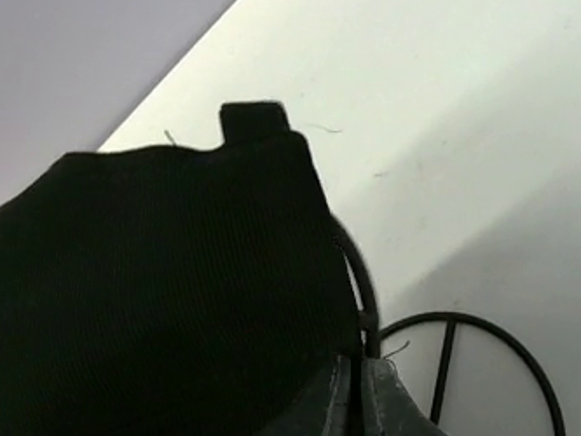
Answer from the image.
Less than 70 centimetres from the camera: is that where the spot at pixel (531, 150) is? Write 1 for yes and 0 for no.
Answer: 1
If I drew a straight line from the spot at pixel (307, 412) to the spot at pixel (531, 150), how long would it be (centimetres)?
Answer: 29.6 centimetres
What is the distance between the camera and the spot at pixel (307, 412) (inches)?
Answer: 4.2 inches
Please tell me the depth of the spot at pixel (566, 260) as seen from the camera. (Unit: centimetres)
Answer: 33.2 centimetres
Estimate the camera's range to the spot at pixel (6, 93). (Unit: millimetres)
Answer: 592 millimetres
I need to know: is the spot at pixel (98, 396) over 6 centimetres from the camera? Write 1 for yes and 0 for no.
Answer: 1
